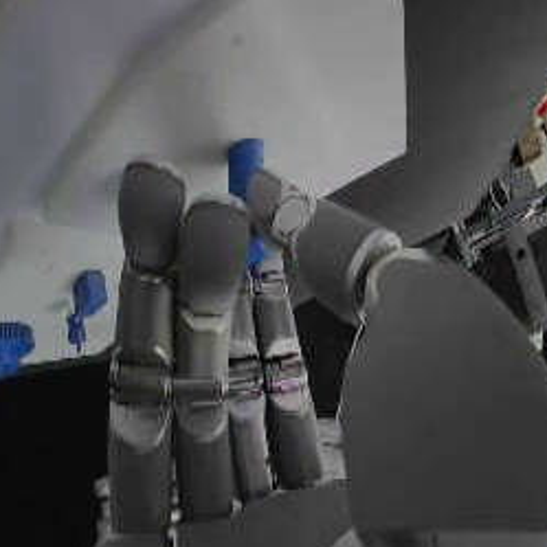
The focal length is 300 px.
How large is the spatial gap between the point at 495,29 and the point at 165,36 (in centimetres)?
15.7

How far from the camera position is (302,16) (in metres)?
0.091

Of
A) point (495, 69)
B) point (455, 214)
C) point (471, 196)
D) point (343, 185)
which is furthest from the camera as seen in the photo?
point (455, 214)

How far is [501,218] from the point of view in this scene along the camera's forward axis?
849 millimetres

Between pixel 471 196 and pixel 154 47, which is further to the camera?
pixel 471 196

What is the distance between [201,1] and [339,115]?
9.0cm

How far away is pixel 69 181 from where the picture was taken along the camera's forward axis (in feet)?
0.356

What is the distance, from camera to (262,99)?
0.389 ft

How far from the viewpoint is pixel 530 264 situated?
813 mm

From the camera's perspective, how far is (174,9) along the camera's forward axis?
7.4 cm

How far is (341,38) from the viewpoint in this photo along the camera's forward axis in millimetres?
103

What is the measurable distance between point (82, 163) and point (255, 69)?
0.240ft

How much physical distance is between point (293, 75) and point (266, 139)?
1.29 inches

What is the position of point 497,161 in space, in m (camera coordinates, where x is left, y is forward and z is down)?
(-0.266, 0.283, -0.119)

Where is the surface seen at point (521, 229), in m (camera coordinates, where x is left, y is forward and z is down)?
(-0.914, 0.844, -0.160)

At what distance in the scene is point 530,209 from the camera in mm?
807

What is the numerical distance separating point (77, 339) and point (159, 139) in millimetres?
144

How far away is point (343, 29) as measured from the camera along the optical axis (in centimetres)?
10.0

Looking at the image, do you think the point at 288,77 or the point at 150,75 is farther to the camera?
the point at 288,77

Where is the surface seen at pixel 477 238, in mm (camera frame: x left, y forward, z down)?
(-797, 978, -131)

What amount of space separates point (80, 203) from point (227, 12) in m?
0.092

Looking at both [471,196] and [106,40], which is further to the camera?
[471,196]

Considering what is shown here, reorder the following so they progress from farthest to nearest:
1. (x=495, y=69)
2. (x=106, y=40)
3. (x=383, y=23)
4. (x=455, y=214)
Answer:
(x=455, y=214)
(x=495, y=69)
(x=383, y=23)
(x=106, y=40)
